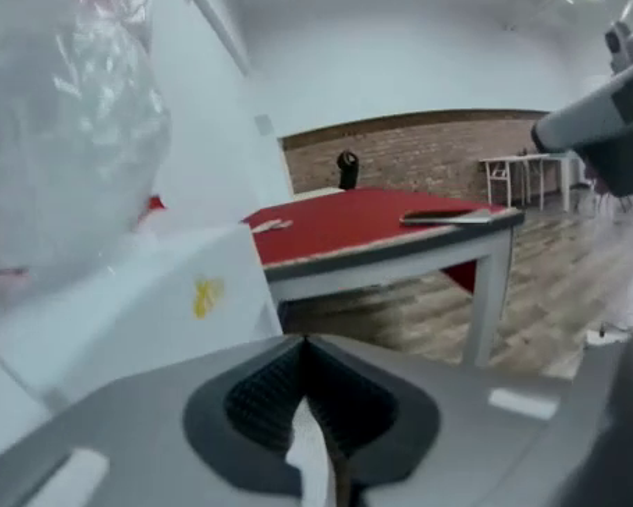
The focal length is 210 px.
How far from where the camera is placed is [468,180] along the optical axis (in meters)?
2.350

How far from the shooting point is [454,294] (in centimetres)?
125.9

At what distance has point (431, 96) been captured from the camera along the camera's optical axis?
1.844m

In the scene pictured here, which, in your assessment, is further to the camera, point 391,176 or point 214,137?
point 391,176

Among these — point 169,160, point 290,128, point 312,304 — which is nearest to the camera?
point 169,160

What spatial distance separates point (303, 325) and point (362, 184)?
1.692m

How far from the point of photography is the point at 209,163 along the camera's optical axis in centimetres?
74.9

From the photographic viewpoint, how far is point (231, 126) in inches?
41.37

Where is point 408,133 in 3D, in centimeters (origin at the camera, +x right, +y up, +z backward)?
(108.4, 135.8, -210.1)

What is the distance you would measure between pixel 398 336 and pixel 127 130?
1.250 m

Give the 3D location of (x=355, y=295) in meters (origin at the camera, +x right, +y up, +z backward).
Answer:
(0.284, -0.311, -1.526)

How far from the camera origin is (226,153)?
92.9 centimetres

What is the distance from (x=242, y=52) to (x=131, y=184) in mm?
2105

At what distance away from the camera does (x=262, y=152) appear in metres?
1.772

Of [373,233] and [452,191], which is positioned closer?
[373,233]

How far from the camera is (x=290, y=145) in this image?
2.076 m

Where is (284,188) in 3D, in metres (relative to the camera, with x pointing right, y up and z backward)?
(-0.329, 0.674, -2.093)

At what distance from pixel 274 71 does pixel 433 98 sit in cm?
177.3

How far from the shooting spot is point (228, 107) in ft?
3.360

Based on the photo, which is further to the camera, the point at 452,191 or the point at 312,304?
the point at 452,191

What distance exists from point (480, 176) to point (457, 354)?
8.511 ft

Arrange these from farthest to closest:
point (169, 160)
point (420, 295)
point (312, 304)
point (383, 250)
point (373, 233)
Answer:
point (312, 304)
point (420, 295)
point (169, 160)
point (373, 233)
point (383, 250)

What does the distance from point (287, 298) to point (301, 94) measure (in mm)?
2185
